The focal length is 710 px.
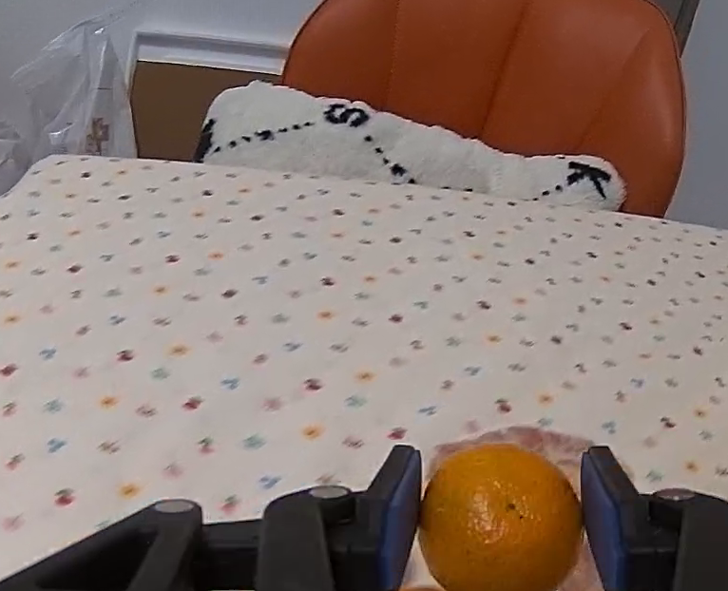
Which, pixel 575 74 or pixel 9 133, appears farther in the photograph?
pixel 9 133

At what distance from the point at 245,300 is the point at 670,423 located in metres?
0.228

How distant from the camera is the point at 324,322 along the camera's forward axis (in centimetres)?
36.2

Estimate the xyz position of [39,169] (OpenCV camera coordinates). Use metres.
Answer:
(-0.233, -0.086, 0.460)

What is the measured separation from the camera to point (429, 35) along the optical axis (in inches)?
32.22

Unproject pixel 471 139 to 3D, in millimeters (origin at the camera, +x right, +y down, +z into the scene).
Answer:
(120, -178, 788)

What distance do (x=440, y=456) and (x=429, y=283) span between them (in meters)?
0.145

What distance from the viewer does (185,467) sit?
0.268 m

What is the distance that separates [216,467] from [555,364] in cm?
18.7

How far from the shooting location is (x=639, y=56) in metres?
0.740

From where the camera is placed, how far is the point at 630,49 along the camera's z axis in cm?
74.6

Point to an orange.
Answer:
(499,527)

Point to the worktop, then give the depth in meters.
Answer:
(133, 306), 0.350 meters

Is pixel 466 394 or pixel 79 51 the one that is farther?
pixel 79 51

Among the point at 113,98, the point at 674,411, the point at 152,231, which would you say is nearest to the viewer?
the point at 674,411

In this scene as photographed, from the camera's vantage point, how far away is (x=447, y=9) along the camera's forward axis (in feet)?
2.657

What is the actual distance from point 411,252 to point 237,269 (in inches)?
4.40

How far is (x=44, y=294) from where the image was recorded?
344mm

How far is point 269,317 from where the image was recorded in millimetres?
360
